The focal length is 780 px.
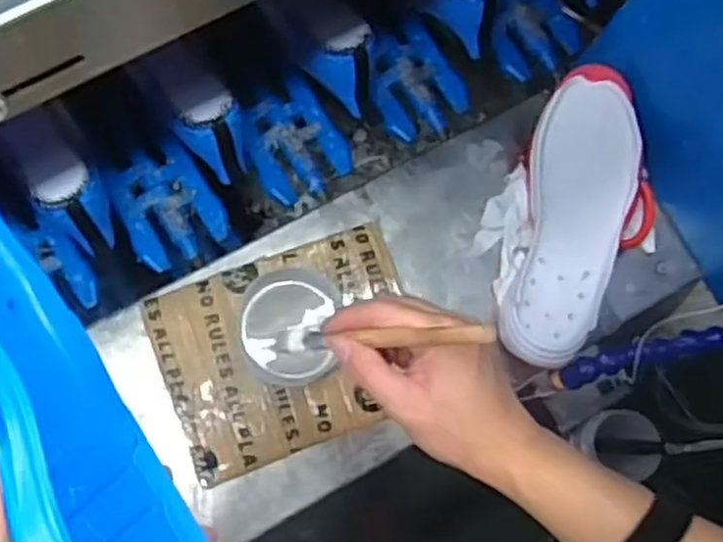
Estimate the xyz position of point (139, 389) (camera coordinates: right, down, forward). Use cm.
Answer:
(-20.2, 10.8, 68.5)

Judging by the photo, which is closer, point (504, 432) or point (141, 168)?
point (504, 432)

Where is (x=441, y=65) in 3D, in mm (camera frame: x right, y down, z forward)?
(84, -221, 870)

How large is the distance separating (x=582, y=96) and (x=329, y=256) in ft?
0.936

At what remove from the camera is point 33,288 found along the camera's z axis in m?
0.352

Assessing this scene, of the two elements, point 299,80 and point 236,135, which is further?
point 299,80

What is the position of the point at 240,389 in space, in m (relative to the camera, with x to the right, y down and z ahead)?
(-0.110, 0.108, 0.692)

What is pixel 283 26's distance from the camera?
773mm

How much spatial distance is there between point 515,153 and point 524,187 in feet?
0.171

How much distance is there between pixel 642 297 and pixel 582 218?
0.375 feet

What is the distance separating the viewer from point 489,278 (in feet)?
2.556

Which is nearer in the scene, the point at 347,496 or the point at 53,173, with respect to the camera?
the point at 53,173

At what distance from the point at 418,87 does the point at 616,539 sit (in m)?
0.549

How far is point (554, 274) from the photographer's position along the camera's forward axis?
0.751 metres

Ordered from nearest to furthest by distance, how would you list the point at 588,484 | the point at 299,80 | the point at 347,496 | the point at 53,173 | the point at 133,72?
the point at 588,484 → the point at 53,173 → the point at 133,72 → the point at 299,80 → the point at 347,496

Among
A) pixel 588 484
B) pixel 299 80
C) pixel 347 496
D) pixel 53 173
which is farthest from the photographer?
pixel 347 496

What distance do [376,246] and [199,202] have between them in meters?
0.187

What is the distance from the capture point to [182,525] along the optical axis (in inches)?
13.88

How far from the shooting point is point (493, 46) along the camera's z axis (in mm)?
884

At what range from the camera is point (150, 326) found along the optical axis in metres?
0.701

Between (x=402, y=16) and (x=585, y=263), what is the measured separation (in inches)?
13.27

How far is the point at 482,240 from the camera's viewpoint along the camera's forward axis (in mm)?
784

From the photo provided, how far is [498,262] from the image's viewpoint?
0.776 metres
